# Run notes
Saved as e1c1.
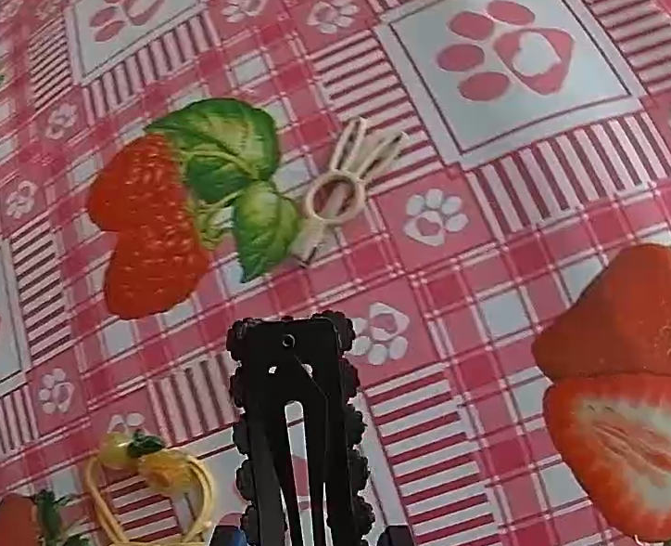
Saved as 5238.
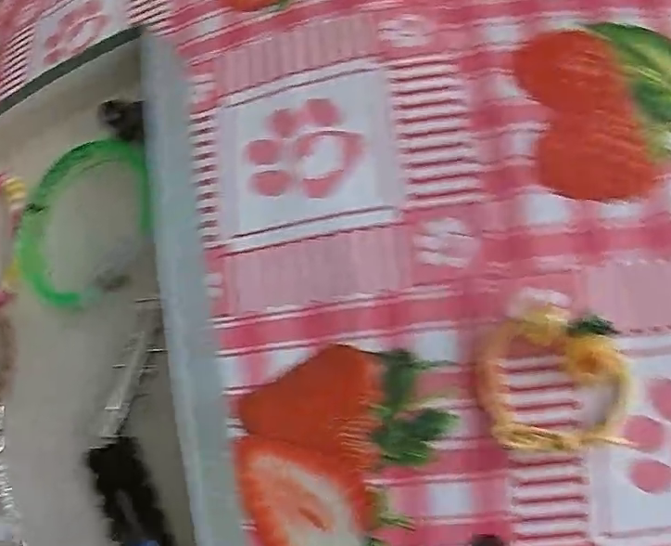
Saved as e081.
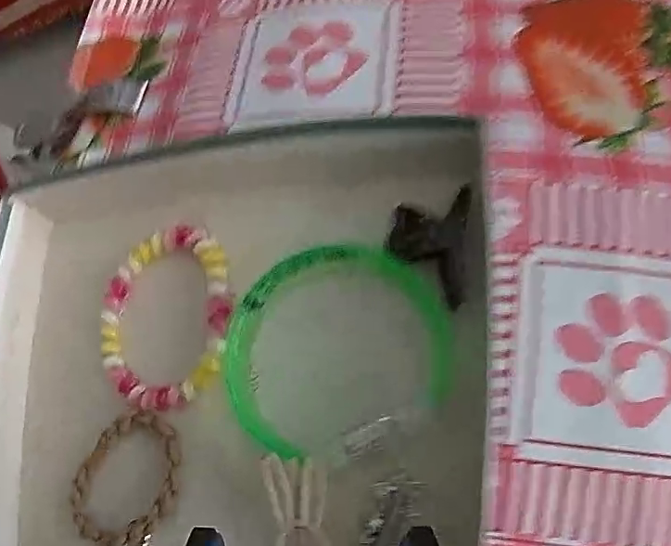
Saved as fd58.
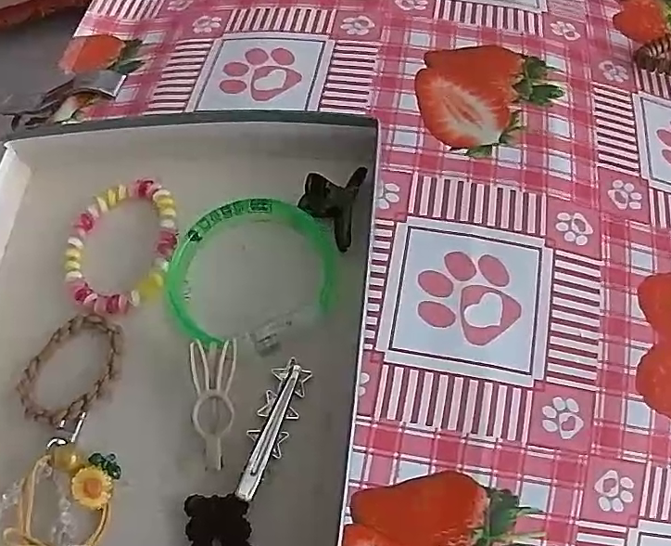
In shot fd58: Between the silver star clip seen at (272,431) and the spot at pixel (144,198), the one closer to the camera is the silver star clip seen at (272,431).
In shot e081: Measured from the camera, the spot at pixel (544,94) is 21 cm away.
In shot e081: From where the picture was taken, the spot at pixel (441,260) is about 18 cm away.
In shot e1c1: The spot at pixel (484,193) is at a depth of 17 cm.
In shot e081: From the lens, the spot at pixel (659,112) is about 19 cm away.
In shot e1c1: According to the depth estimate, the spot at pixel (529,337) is 16 cm from the camera.
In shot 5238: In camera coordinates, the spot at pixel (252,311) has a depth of 21 cm.
